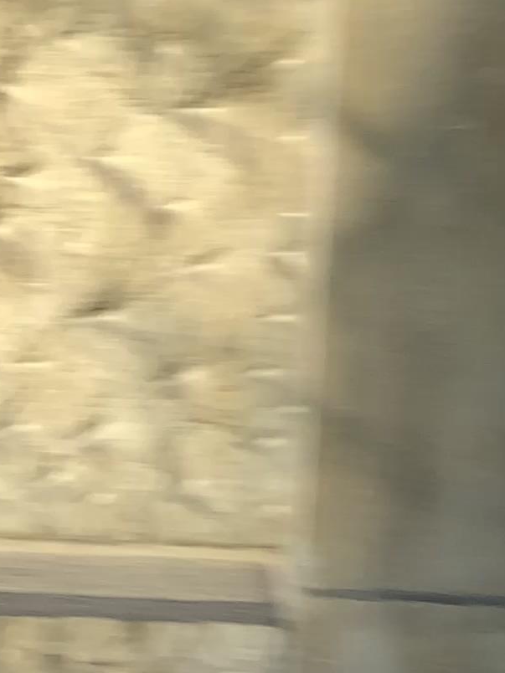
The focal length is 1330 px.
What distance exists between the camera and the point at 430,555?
108 cm

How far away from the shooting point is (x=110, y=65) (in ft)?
3.31

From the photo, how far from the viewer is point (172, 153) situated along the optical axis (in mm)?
1029

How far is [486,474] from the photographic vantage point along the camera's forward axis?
1.07 meters

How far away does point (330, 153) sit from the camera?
40.5 inches

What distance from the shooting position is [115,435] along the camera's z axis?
1068 millimetres

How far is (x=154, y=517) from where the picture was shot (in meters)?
1.08

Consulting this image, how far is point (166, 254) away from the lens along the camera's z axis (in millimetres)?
1041

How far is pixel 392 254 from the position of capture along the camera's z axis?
1027mm
